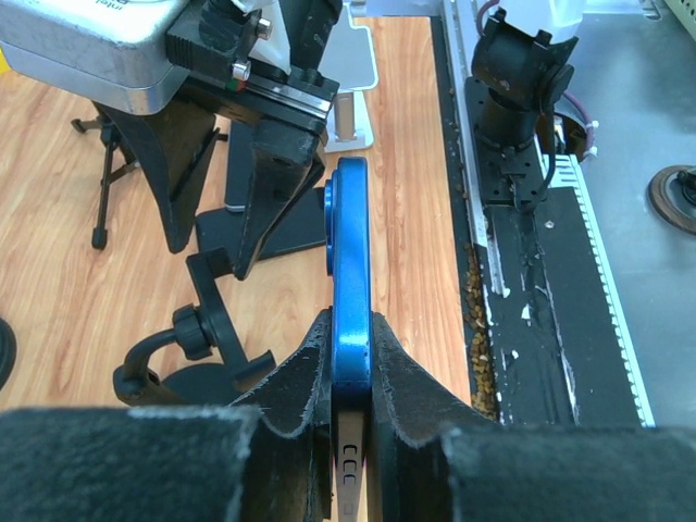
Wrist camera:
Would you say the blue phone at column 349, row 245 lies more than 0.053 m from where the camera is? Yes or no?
yes
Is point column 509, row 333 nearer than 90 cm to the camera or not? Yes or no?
yes
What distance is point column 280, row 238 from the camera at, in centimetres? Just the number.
48.0
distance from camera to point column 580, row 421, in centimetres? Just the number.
38.6
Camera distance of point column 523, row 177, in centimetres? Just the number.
51.1
